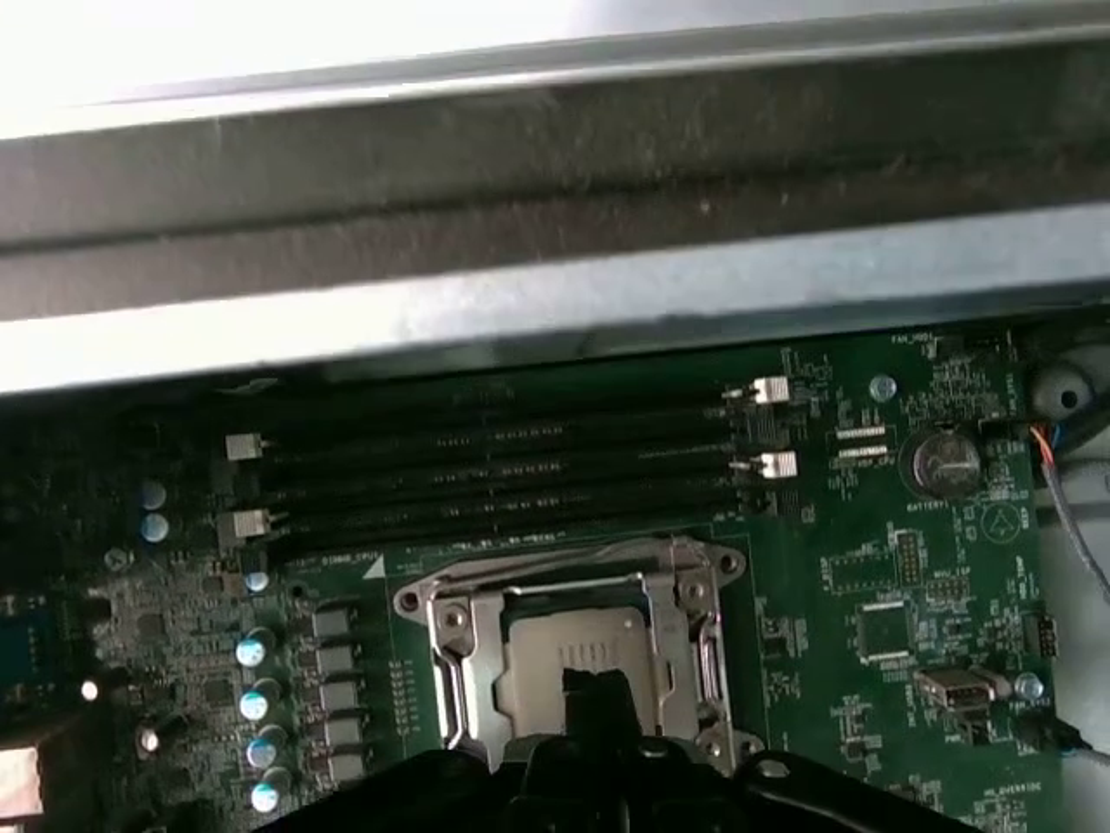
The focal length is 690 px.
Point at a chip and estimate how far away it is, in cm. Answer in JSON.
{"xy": [885, 623], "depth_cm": 20.5}
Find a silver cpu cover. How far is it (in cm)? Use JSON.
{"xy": [510, 620], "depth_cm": 19.4}
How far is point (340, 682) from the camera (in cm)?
19.1
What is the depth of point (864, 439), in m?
0.205
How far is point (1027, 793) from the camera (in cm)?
20.7
